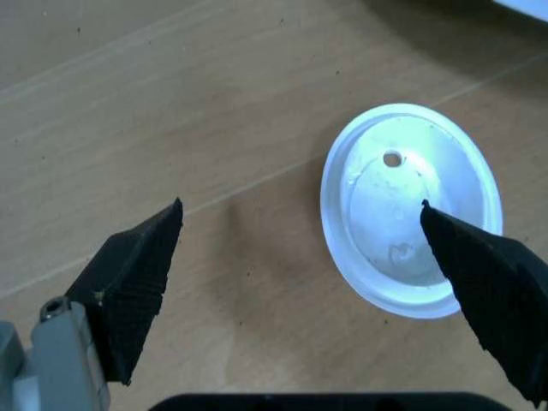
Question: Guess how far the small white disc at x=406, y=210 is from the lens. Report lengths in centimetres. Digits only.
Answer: 17.0

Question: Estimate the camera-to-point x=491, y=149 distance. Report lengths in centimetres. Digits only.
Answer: 18.0

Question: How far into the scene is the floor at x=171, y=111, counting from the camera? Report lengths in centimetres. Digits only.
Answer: 22.4

